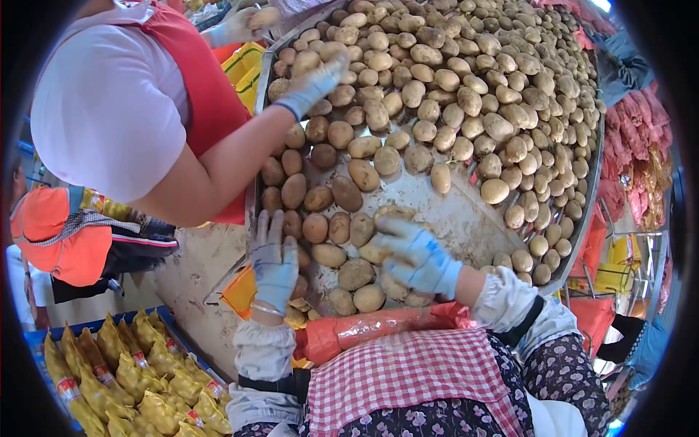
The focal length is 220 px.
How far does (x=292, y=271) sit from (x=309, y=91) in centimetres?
28.7

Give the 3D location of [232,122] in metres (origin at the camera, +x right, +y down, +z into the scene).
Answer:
(-0.209, -0.186, 0.340)

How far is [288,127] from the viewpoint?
309 mm

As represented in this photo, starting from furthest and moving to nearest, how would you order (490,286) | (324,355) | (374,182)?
(374,182) → (324,355) → (490,286)

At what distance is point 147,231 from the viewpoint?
975 millimetres

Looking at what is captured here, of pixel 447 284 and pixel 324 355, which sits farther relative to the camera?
pixel 324 355

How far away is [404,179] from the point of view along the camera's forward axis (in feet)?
1.49

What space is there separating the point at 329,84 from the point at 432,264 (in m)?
0.33

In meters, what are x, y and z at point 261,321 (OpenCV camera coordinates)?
(-0.134, 0.154, 0.313)

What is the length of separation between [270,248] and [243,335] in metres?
0.15

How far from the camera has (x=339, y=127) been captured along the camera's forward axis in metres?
0.42

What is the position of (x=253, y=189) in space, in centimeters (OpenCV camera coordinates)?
(-18.9, -7.0, 42.6)

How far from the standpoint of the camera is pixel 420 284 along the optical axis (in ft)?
1.01

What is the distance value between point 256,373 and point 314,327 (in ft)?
0.49

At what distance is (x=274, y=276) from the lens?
13.35 inches

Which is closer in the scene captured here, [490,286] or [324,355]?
[490,286]

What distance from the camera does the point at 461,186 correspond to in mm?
440

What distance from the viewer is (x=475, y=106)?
35.7cm

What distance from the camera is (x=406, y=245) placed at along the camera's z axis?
31.0cm

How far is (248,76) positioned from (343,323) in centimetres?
75.4

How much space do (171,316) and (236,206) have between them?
1399 mm

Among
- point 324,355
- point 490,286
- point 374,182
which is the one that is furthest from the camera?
point 374,182

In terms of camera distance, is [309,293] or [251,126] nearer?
[251,126]
